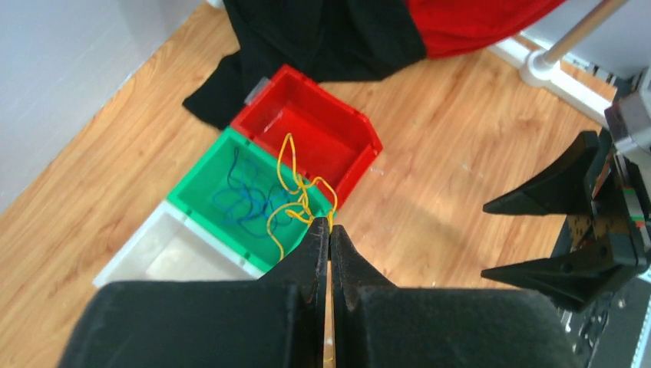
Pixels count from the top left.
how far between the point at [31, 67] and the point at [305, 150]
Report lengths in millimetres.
350 millimetres

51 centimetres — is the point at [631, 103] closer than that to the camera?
yes

